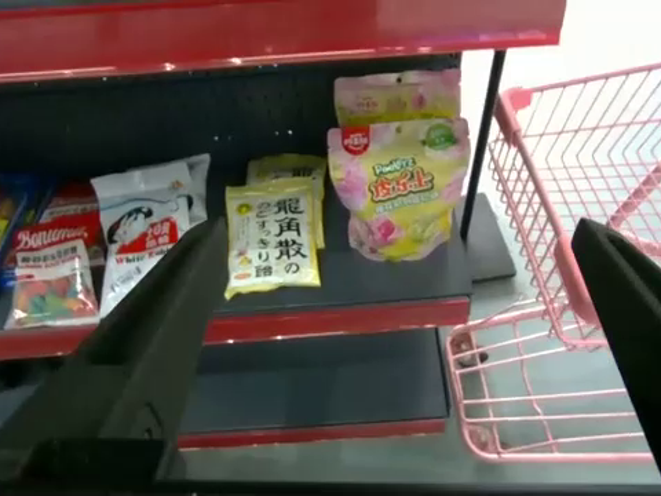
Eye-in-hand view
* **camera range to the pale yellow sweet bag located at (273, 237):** 64.9 cm.
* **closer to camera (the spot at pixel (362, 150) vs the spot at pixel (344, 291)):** The spot at pixel (362, 150).
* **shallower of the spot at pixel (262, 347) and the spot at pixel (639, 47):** The spot at pixel (262, 347).
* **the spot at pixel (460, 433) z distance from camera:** 86.5 cm.
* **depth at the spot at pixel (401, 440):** 94.5 cm.
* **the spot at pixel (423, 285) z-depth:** 61.1 cm.
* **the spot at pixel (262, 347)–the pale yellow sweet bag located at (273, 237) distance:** 42.9 cm.
